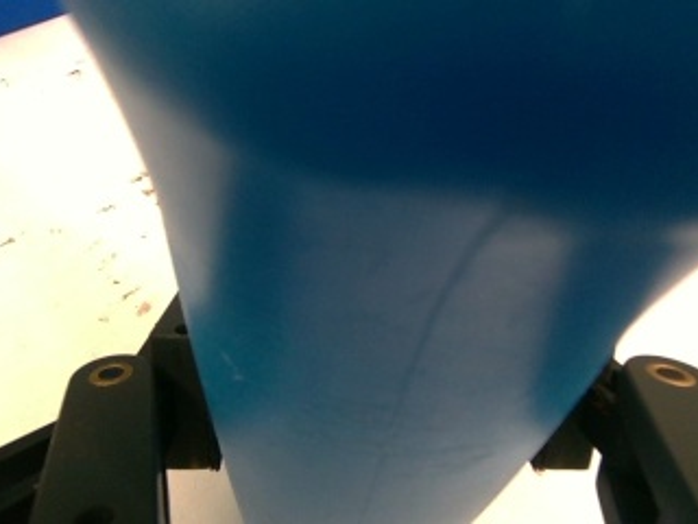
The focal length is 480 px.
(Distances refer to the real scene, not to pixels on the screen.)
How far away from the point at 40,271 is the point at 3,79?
0.553ft

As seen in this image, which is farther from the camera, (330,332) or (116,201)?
(116,201)

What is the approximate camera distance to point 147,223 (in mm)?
213

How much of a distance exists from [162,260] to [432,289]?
0.175 metres

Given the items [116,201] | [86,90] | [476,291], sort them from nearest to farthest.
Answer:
[476,291], [116,201], [86,90]

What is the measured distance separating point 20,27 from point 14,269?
8.97 inches

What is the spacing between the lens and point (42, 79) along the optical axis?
0.281 metres

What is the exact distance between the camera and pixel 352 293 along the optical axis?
5.2 centimetres

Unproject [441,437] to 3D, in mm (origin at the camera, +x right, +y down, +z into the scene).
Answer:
(13, 25, 68)

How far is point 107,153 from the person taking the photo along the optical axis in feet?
0.793

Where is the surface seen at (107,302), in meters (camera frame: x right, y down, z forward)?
(-0.098, 0.016, 0.186)

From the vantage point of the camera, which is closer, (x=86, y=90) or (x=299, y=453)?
(x=299, y=453)

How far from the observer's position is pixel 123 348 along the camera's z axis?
17.3 cm

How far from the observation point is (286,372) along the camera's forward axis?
0.202 feet

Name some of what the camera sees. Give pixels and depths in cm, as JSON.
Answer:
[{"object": "bottle", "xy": [419, 271], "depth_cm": 5.1}]

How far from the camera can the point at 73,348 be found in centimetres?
17.2

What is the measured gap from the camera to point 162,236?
20.9 cm

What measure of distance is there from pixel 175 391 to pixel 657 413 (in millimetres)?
71
